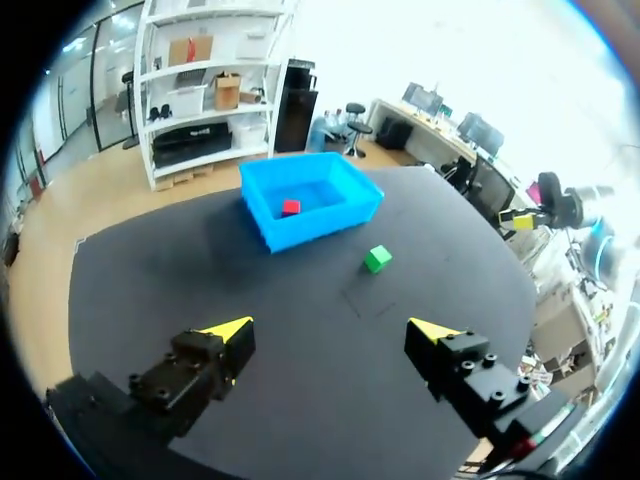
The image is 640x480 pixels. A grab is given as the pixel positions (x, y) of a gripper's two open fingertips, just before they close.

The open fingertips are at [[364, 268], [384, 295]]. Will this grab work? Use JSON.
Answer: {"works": false, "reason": "misses"}

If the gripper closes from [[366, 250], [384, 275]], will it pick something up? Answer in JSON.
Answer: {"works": true}

